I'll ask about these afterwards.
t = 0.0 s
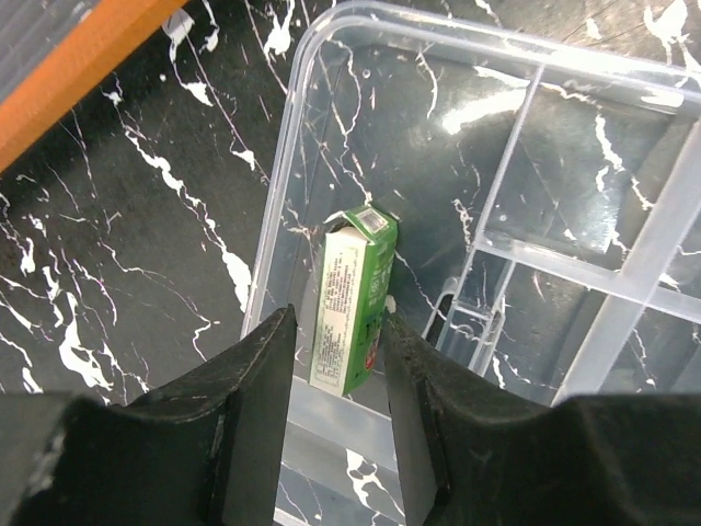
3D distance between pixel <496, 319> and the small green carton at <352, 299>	0.06 m
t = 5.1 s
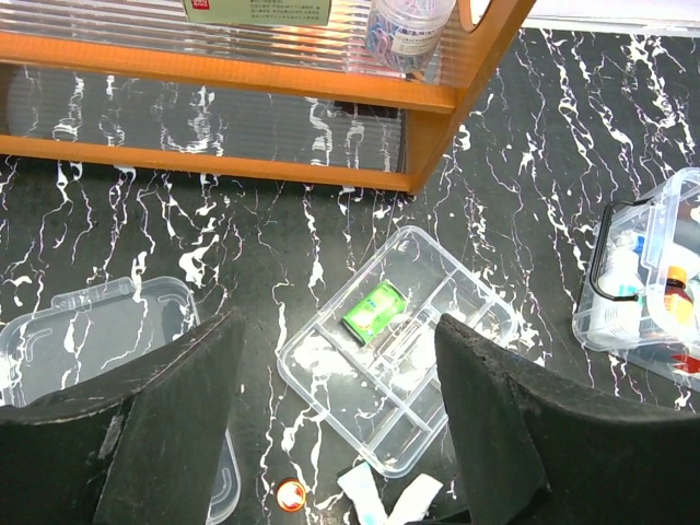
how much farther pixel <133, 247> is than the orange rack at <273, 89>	0.11 m
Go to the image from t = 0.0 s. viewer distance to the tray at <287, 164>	0.17 m
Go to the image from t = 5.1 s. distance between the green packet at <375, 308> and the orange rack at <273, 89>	0.22 m
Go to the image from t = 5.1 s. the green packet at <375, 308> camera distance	0.42 m
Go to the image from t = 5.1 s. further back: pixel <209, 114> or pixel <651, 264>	Pixel <209, 114>
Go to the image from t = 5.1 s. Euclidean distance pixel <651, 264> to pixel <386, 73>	0.27 m
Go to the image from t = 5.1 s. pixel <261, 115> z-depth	0.50 m
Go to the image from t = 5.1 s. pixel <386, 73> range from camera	0.35 m
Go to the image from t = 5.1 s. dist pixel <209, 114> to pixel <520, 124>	0.38 m
